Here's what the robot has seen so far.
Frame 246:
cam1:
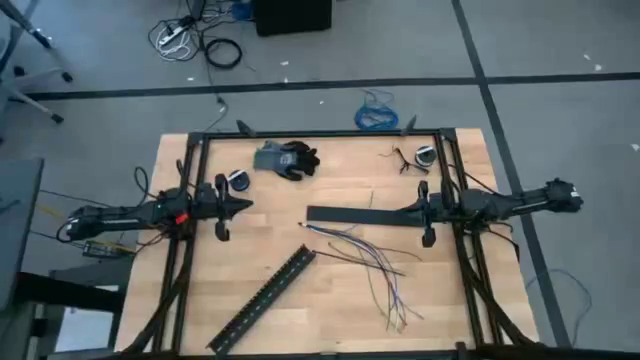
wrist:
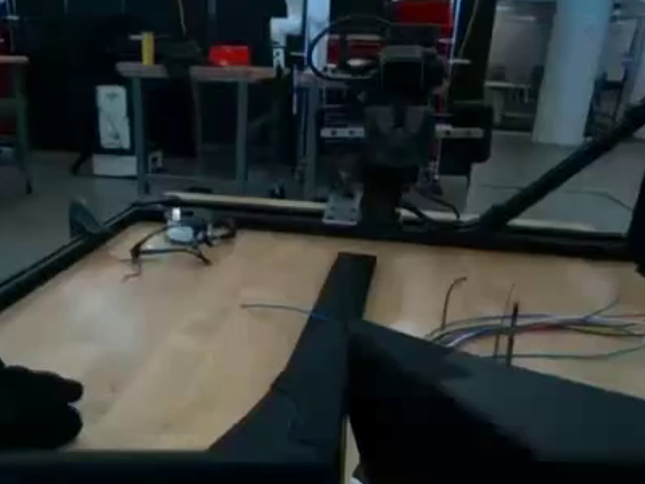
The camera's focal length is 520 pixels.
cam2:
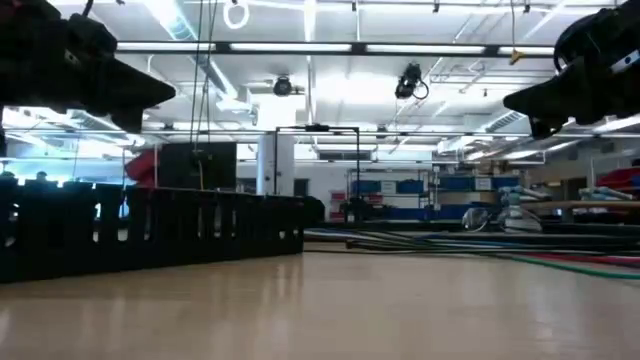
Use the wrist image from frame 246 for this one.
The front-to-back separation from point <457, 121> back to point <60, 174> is 370.8 cm.
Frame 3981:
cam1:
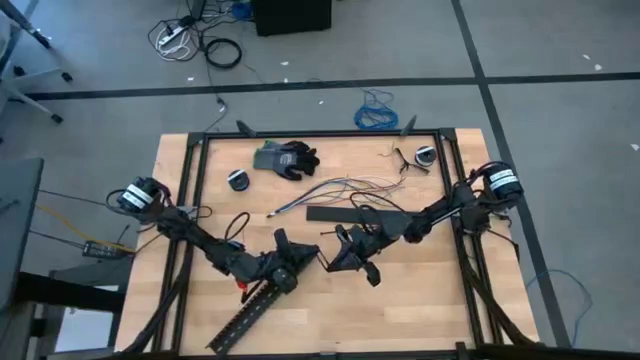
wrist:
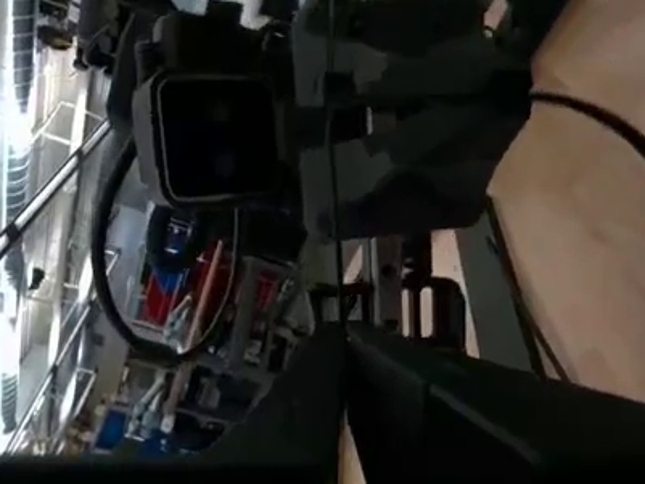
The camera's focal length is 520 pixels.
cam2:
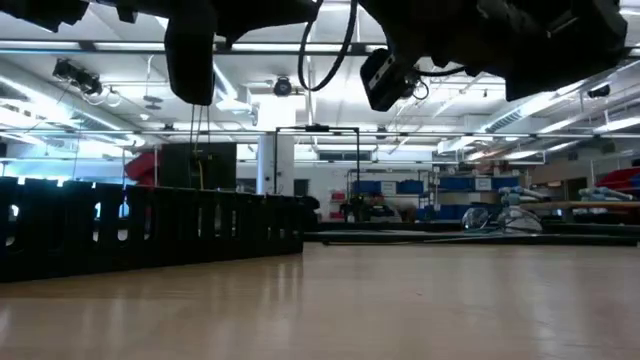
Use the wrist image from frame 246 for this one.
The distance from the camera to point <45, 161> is 468.9 cm.
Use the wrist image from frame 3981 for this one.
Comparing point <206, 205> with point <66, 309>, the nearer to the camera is point <206, 205>.
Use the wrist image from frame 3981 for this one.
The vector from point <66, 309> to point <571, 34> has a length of 515.2 cm.
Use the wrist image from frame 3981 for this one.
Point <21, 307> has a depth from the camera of 469.1 cm.
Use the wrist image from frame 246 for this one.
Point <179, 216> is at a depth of 69.8 cm.
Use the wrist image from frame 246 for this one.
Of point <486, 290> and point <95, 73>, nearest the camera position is point <486, 290>.
